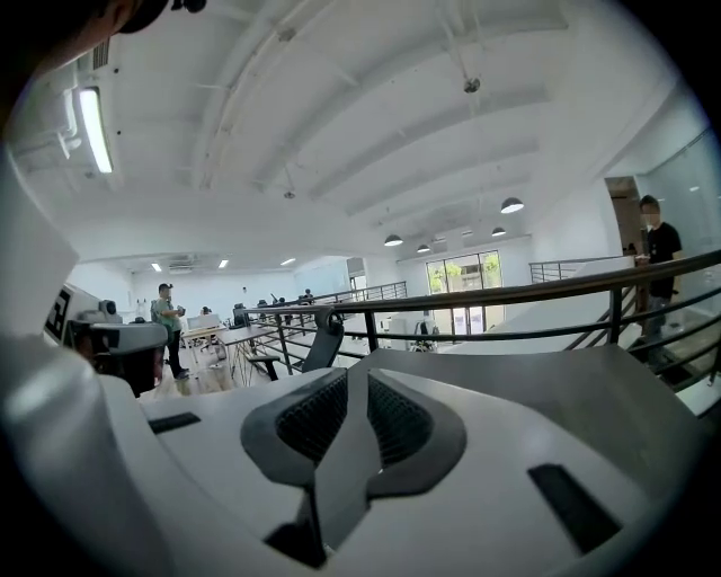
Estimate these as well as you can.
Operator: Compute the depth of the point at (x=474, y=281) in camera coordinates. Use centimeters. Say it as you would aloud.
Robot: Six hundred forty-eight centimetres
Operator: Tell me how far it is between the point at (x=389, y=145) and the point at (x=217, y=258). Use centimeters. Say it as you would aloud.
Robot: Seven hundred twenty-three centimetres
Operator: the point at (x=410, y=329) vs the point at (x=392, y=133), which is further away
Robot: The point at (x=410, y=329)
Operator: I'd like the distance from the camera to the point at (x=389, y=145). Use centimeters. Say it as you would aloud.
Robot: Two hundred eighty-four centimetres
